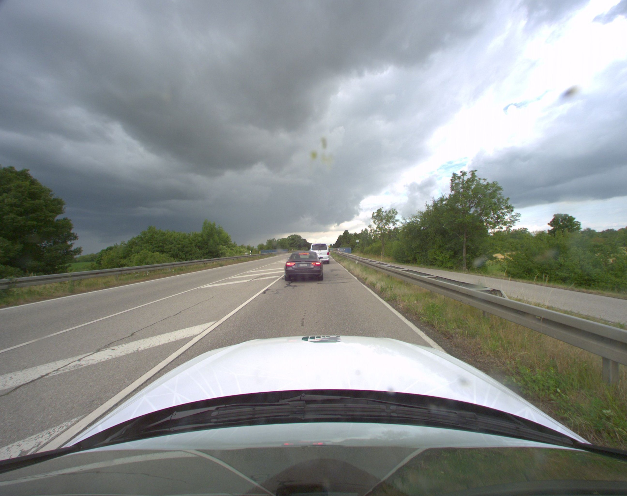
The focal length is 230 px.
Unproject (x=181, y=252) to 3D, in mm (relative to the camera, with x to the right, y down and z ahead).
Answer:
(-14453, 653, 24874)

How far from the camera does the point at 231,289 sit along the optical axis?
353 inches

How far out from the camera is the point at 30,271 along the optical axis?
16.5 meters

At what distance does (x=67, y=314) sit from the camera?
582cm

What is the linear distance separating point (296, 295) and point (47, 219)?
785 inches

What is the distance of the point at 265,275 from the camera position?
13718 mm

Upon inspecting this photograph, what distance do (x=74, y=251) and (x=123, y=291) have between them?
48.2 ft

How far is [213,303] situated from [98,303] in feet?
12.0

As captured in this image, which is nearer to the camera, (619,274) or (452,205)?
(619,274)

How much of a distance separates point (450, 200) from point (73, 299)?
17.2 meters

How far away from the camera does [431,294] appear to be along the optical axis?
20.0 feet

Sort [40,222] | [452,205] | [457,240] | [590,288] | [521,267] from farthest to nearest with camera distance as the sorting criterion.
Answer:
[40,222]
[457,240]
[452,205]
[521,267]
[590,288]

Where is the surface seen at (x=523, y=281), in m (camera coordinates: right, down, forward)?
(8.23, 1.39, 9.41)

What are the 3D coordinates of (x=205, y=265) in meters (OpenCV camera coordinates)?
(-9.49, 1.57, 19.84)

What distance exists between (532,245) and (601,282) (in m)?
2.69

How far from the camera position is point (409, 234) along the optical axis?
65.8 ft

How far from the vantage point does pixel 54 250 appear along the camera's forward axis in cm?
1661

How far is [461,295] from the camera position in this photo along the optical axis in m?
4.33

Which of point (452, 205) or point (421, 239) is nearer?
point (452, 205)

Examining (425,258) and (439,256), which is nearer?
(439,256)

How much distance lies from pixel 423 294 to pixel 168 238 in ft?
88.9

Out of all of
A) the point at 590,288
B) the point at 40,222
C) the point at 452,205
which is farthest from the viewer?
the point at 40,222

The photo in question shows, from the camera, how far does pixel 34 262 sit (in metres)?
16.9
